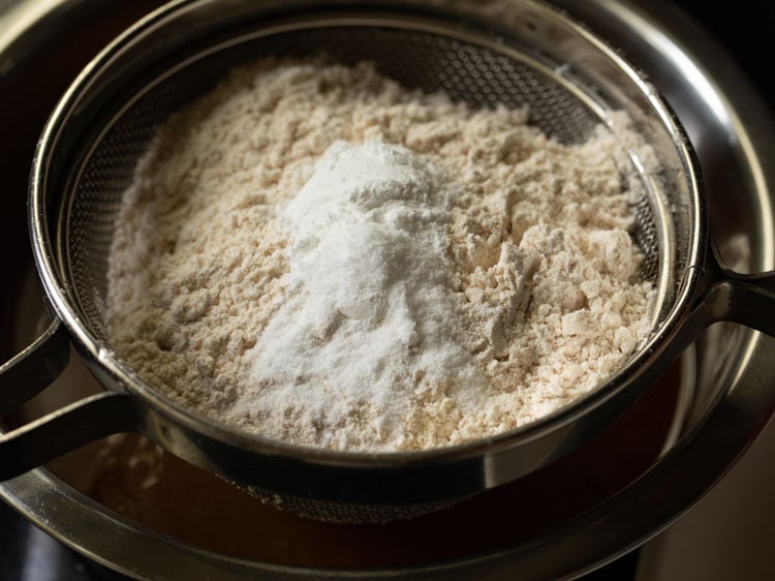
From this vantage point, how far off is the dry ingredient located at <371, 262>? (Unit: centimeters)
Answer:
It's 33.4 cm away.
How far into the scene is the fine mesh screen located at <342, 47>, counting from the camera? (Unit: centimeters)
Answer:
Around 41.5 cm.
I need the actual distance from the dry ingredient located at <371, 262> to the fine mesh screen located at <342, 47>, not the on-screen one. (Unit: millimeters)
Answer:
I get 111 mm.
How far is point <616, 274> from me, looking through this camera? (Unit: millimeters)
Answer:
353 mm.
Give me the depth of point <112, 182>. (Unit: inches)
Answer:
Close to 15.0 in.
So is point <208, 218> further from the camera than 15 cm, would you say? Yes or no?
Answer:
Yes
